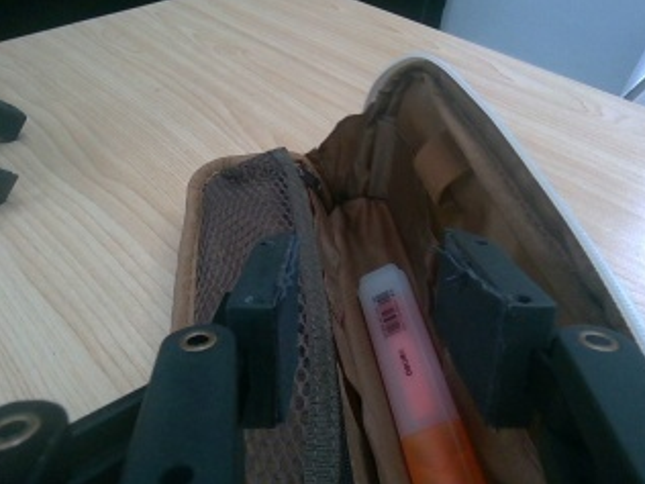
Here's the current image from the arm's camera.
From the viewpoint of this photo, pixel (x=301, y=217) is 18.9 cm away.
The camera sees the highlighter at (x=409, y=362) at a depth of 18.2 cm.
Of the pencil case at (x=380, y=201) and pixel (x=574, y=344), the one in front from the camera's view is pixel (x=574, y=344).
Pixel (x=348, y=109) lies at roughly 36.0 cm from the camera.
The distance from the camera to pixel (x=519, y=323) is 7.1 cm.
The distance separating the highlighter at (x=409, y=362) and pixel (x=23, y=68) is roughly 42.2 cm.
